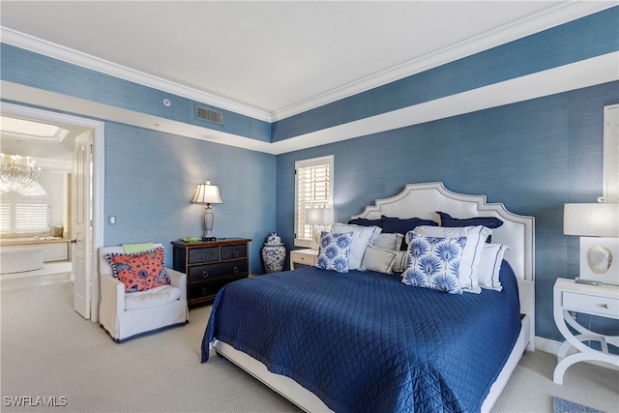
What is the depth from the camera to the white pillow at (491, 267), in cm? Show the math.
Opposite edges: (495, 243), (488, 289)
Actual size across the line of sight ≈ 37.5 cm
Size in pixels = √((495 - 488)² + (289 - 243)²) = 47 px
Focal length ≈ 300 px
Distance = focal length · actual size / size in pixels = 300 · 37.5 / 47 = 239.4 cm
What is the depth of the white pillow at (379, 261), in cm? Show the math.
Opposite edges: (363, 256), (394, 263)
Actual size across the line of sight ≈ 30.9 cm
Size in pixels = √((394 - 363)² + (263 - 256)²) = 32 px
Distance = focal length · actual size / size in pixels = 300 · 30.9 / 32 = 289.7 cm
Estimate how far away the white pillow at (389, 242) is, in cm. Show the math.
Opposite edges: (374, 240), (402, 244)
Actual size across the line of sight ≈ 29.9 cm
Size in pixels = √((402 - 374)² + (244 - 240)²) = 28 px
Distance = focal length · actual size / size in pixels = 300 · 29.9 / 28 = 320.4 cm
